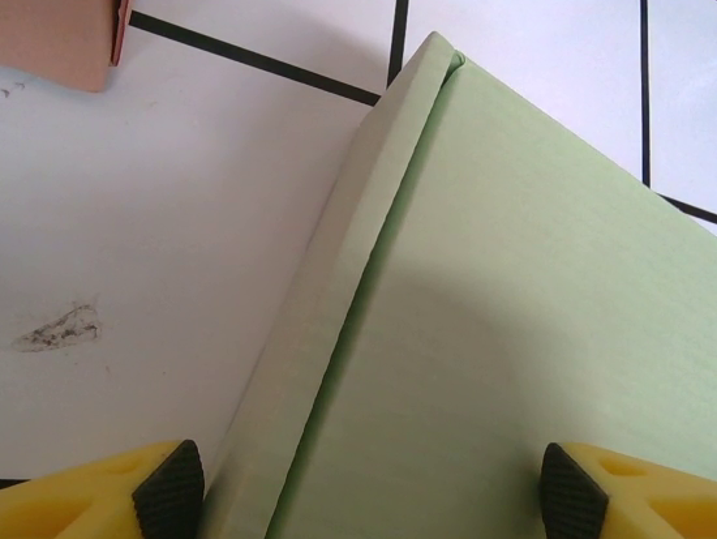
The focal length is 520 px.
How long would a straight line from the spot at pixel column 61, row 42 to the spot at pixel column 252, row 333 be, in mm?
67
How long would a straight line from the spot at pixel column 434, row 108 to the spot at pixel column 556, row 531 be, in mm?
77
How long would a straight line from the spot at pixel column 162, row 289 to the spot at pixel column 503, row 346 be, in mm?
70
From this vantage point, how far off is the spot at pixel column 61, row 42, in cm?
9.5
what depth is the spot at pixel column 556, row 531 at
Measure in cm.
8.7
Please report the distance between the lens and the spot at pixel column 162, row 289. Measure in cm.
10.9
